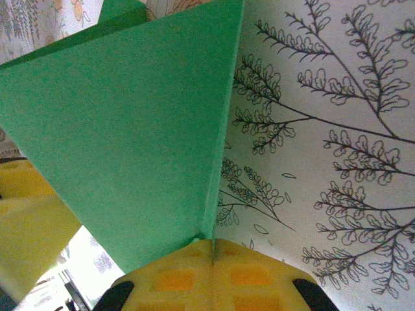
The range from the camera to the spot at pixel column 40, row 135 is 7.4cm.
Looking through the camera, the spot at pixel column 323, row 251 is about 8.2cm away.
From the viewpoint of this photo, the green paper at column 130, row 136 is 7.8cm away.
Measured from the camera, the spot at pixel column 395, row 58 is 5.8cm away.
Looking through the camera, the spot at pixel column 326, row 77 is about 6.9cm away.
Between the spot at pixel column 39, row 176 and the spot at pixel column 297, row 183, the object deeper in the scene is the spot at pixel column 39, row 176.
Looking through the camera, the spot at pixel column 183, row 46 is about 7.1cm away.
